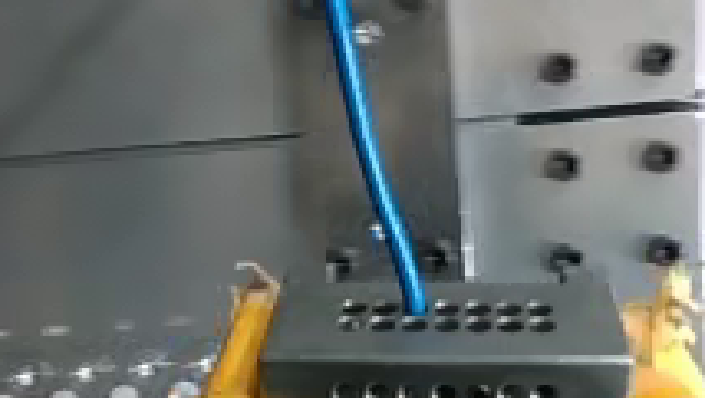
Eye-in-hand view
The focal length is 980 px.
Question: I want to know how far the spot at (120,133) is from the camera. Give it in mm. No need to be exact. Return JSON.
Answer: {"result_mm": 323}

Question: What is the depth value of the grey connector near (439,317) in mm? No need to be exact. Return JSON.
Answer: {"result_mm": 116}

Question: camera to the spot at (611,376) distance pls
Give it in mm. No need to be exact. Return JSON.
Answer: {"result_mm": 106}

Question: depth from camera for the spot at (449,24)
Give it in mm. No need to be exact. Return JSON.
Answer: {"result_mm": 305}

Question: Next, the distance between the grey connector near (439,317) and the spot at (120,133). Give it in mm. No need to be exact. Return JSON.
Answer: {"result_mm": 226}

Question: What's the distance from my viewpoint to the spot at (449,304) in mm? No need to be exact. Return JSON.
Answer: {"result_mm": 118}

